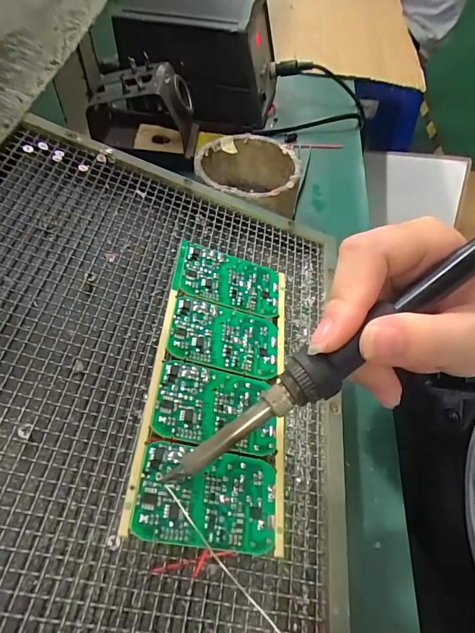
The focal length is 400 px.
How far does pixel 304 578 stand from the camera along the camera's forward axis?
0.604ft

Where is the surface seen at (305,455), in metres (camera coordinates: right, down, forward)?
(0.037, 0.075, 0.217)

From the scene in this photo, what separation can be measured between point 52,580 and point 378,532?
0.541 feet

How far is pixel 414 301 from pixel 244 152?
0.255 metres

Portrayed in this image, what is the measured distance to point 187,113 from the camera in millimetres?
383

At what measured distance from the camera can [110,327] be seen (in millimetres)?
219

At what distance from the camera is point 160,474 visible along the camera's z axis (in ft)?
0.544

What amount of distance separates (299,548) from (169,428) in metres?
0.086

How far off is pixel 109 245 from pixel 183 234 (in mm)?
52

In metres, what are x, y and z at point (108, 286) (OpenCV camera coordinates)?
(-0.075, -0.017, 0.231)

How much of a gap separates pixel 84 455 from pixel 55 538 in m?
0.033

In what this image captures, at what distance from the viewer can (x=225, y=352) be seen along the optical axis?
21.2 centimetres

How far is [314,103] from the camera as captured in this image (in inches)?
20.19

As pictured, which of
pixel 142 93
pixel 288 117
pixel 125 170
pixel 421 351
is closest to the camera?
pixel 421 351

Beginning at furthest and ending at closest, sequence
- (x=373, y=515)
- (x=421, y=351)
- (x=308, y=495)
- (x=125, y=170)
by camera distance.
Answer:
(x=125, y=170) → (x=373, y=515) → (x=308, y=495) → (x=421, y=351)

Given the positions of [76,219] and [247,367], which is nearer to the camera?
[247,367]

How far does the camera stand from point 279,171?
368mm

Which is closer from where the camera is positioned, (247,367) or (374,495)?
(247,367)

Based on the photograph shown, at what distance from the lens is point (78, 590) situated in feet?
0.504

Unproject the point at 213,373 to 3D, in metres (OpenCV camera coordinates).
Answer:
(-0.012, 0.029, 0.202)

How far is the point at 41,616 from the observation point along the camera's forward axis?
0.477ft

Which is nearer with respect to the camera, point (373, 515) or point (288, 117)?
point (373, 515)

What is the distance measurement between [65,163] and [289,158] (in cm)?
18.4
